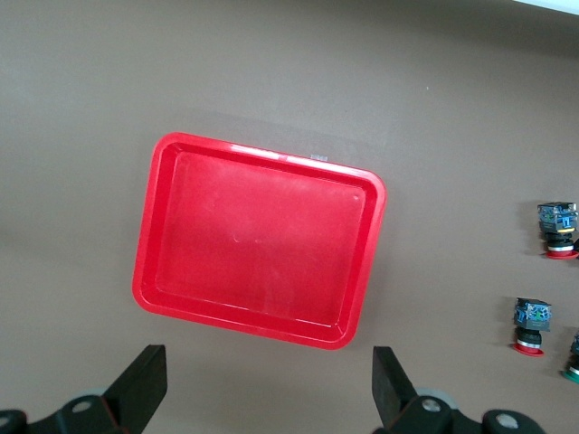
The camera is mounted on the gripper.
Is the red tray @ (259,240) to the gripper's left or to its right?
Left
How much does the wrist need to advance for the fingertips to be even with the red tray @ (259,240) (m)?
~0.360 m
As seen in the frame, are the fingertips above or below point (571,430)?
Above
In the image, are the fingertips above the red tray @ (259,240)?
No
